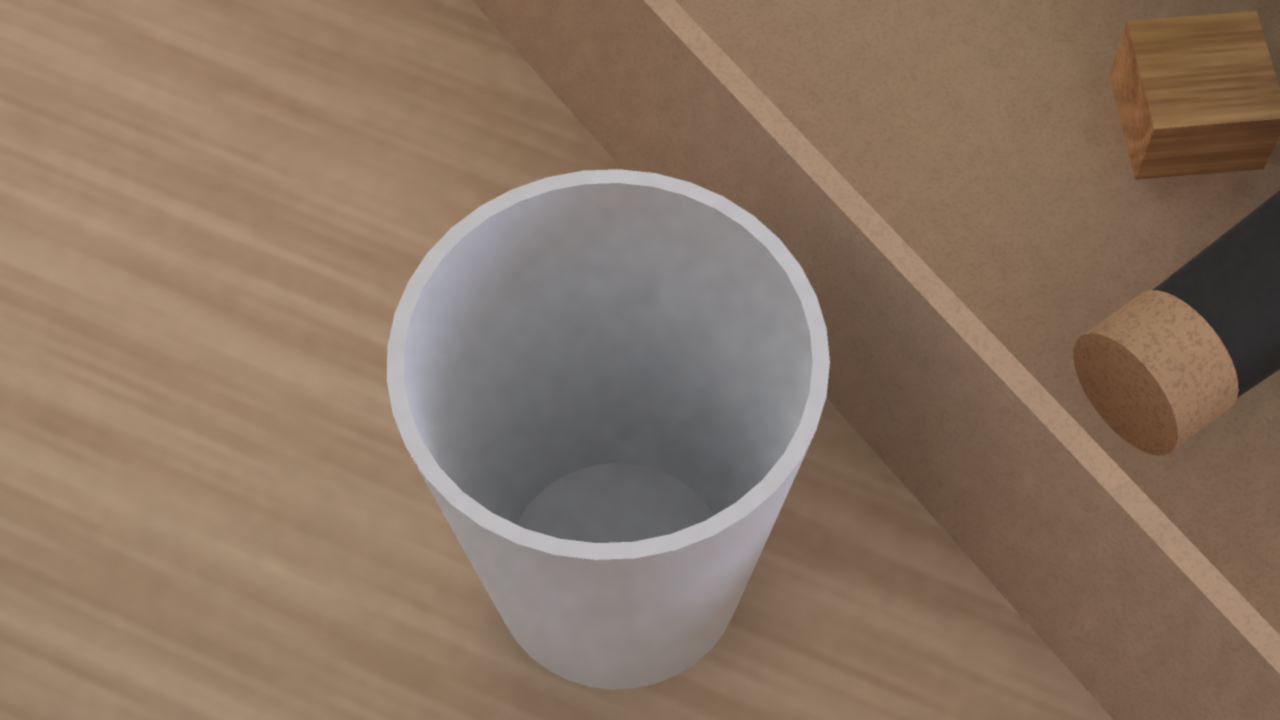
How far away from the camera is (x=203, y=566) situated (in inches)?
17.34

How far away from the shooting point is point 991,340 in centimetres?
38.0

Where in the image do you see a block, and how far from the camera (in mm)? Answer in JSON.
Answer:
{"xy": [1196, 95], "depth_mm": 469}

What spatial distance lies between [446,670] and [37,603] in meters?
0.092

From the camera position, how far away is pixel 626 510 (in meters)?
0.442

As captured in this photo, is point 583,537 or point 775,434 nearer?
point 775,434

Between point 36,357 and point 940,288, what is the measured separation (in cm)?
21.5

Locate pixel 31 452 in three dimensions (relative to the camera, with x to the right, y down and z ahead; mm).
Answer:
(-138, 21, 454)

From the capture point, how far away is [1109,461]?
36.8cm

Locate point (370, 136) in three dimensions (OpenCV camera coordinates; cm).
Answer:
(-6.7, -5.5, 49.4)

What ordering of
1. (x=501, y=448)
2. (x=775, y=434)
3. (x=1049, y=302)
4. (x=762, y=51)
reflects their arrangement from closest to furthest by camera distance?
(x=775, y=434), (x=501, y=448), (x=1049, y=302), (x=762, y=51)

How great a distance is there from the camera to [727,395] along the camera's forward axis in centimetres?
40.5

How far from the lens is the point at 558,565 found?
0.339 metres

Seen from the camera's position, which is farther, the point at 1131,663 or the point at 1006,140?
the point at 1006,140

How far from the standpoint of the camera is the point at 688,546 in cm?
33.5

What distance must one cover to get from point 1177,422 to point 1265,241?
0.146 feet

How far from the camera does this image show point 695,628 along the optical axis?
0.395m

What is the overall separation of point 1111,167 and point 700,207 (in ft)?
0.518
